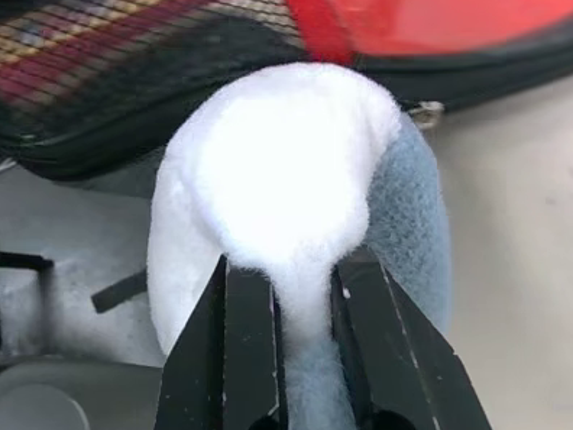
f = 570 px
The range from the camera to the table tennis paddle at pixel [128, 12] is 18.8 centimetres.
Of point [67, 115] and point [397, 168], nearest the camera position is point [397, 168].
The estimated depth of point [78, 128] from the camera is 18.1 centimetres.
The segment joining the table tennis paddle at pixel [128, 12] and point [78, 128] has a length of 4.4 centimetres.
